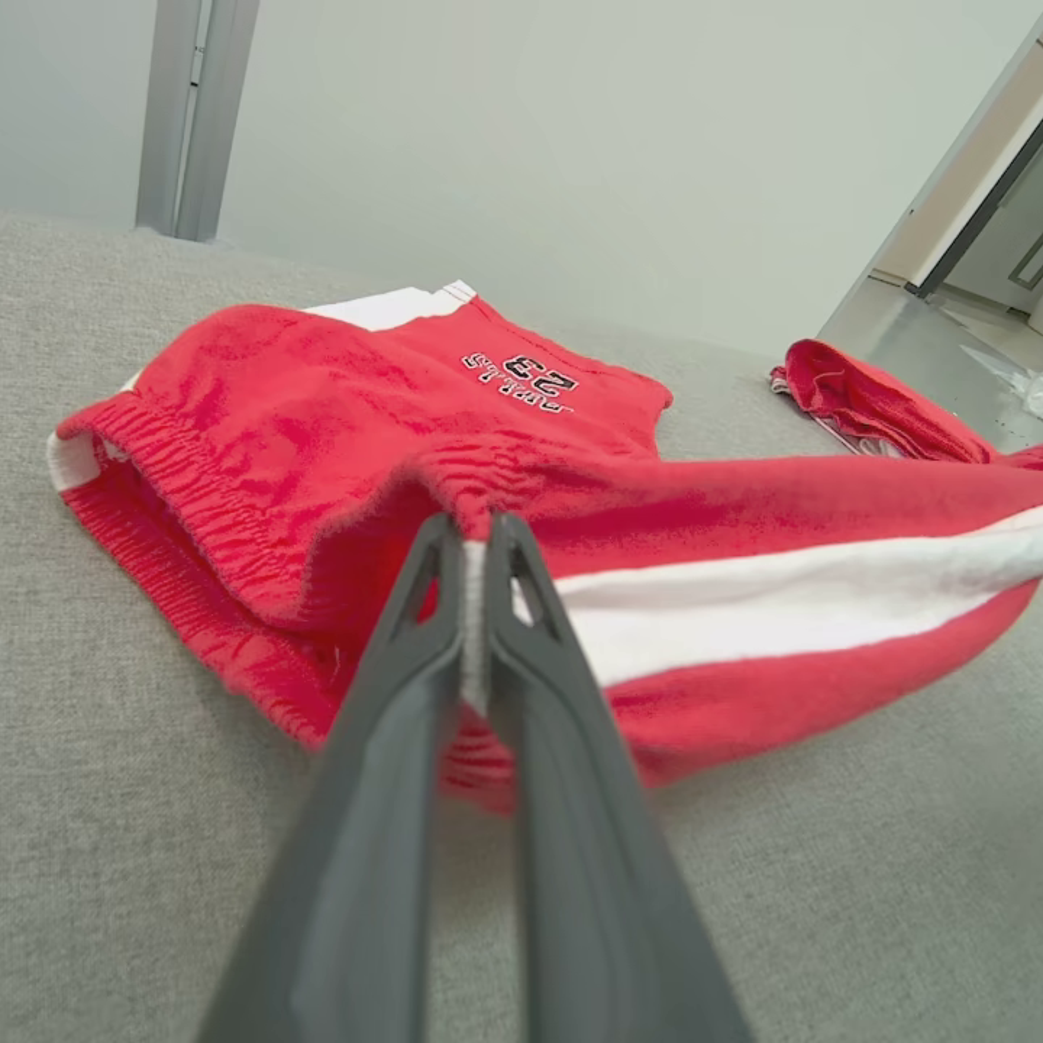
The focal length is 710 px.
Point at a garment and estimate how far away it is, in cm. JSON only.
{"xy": [338, 433], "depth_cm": 24.2}
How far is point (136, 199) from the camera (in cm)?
64.2
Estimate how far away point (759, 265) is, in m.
0.981
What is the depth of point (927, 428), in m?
0.453
